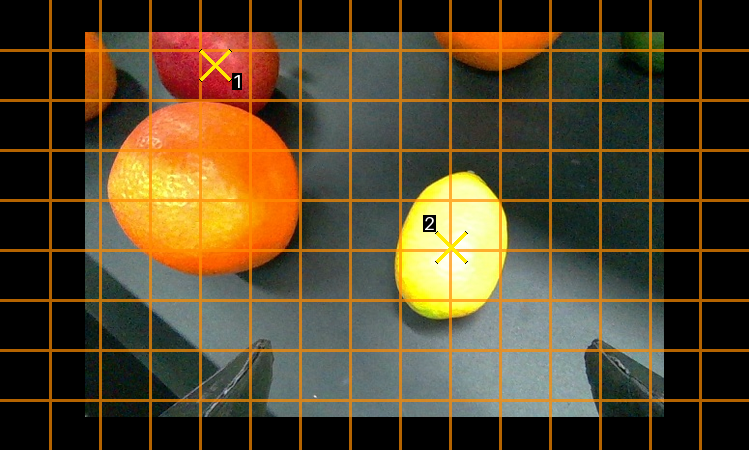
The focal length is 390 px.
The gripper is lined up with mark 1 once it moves 4.6 inches to the left and 2.4 inches up.
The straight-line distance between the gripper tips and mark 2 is 3.5 inches.
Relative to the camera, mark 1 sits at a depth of 9.2 inches.
